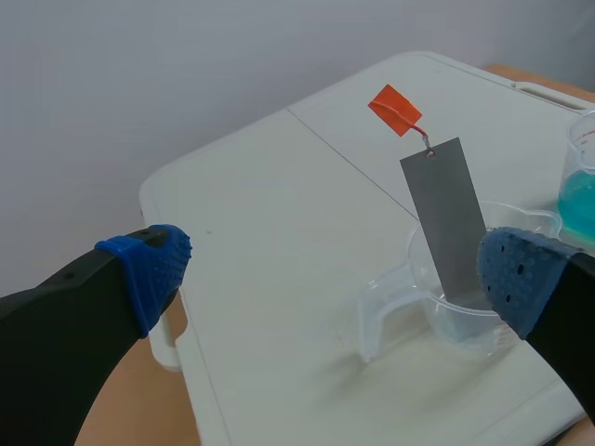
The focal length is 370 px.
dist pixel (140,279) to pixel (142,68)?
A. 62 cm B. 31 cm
A. 62 cm
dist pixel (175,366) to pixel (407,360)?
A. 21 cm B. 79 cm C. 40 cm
A. 21 cm
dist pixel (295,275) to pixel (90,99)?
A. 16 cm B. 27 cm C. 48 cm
C. 48 cm
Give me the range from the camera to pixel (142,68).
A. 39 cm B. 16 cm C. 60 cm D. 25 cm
C. 60 cm
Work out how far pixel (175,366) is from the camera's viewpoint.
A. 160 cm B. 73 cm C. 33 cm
C. 33 cm
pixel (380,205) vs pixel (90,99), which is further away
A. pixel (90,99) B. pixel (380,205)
A. pixel (90,99)
